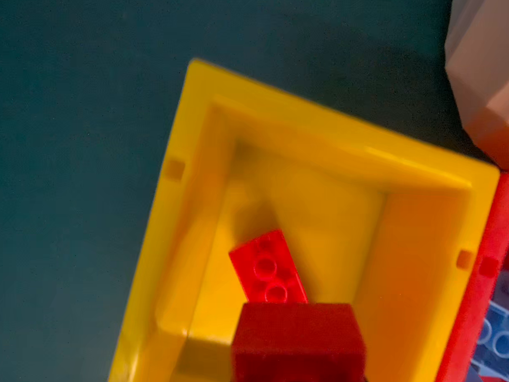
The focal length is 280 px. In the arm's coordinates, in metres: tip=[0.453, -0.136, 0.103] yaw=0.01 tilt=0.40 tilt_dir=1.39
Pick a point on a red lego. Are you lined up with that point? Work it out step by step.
Red lego: at (297, 346)
Where the gripper would land: (289, 379)
Offset right in the image ≈ -0.001 m
Offset up in the image ≈ 0.026 m
Image right, in the arm's axes = (cos(yaw), sin(yaw)) = (cos(0.01), sin(0.01)) = (1.000, 0.010)
Image up, in the arm's axes = (-sin(yaw), cos(yaw)) = (-0.010, 1.000)
Move = offset right × image right + offset up × image up = -0.001 × (1.000, 0.010) + 0.026 × (-0.010, 1.000) = (-0.001, 0.026) m
Target = tip + move = (0.453, -0.136) + (-0.001, 0.026) = (0.452, -0.110) m
Length of the move = √((-0.001)² + 0.026²) = 0.026 m
Lined up (within 0.02 m)? 0.026 ≥ 0.02, so no
